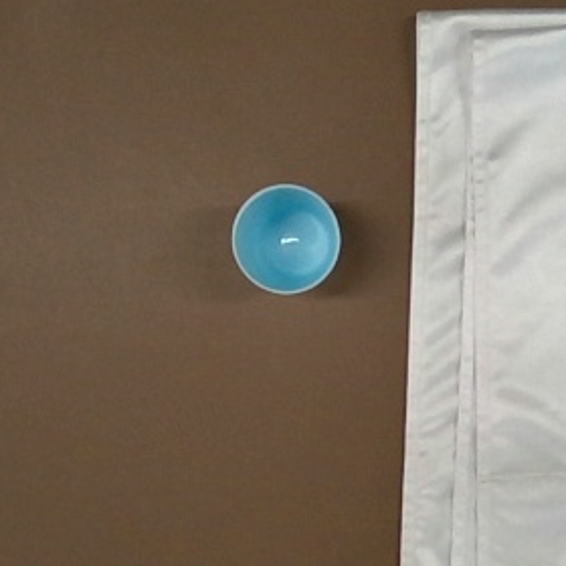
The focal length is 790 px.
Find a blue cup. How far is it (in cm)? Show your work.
Pixel: (284, 229)
Endpoints: (287, 184), (287, 294)
Span in pixels = 294 - 184 = 110 px
Physical span ≈ 8.3 cm
Depth = focal length * physical span / span in pixels = 790 * 8.3 / 110 = 59.6 cm
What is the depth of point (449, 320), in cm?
63.5
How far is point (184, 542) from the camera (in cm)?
65.2
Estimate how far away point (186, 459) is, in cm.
64.8
